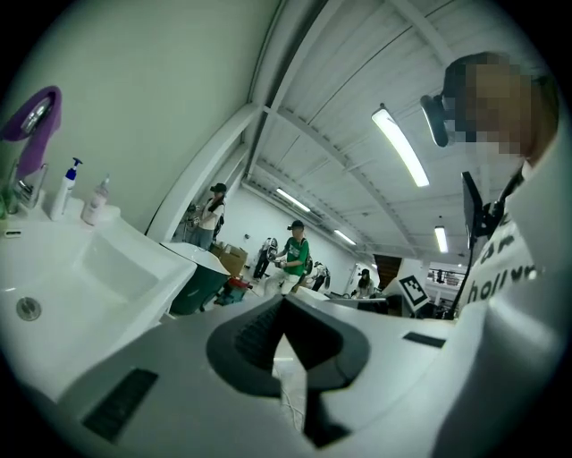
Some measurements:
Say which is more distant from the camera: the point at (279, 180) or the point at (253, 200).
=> The farther one is the point at (253, 200).
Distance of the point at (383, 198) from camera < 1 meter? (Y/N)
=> N
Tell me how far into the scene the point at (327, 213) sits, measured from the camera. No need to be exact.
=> 3.9 meters from the camera.
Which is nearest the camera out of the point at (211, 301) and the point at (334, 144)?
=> Going with the point at (211, 301).
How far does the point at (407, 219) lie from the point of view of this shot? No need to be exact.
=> Roughly 2.5 meters.
